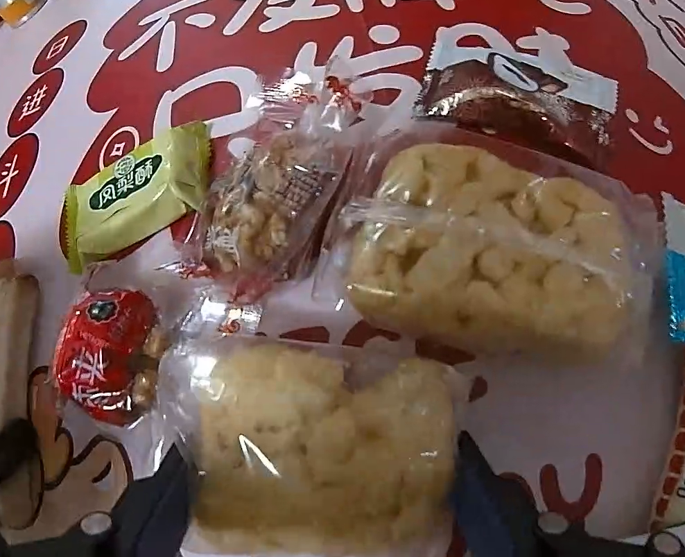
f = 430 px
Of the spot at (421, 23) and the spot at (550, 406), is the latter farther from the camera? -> No
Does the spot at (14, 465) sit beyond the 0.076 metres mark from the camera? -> Yes
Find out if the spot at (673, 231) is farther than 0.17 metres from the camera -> No
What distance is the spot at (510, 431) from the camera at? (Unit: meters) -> Approximately 0.118 metres
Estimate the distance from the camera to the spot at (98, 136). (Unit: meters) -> Approximately 0.191 metres
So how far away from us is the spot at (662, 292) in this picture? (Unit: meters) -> Approximately 0.124 metres
